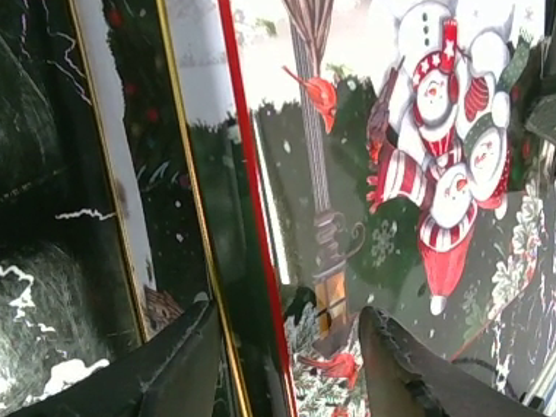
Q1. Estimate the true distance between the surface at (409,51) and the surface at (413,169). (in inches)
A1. 1.3 in

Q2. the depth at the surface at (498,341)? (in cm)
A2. 47.5 cm

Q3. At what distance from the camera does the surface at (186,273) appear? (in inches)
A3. 6.2 in

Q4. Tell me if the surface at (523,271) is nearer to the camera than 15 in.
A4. yes

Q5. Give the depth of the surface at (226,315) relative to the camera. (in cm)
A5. 14.1 cm

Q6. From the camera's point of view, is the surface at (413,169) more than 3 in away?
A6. yes

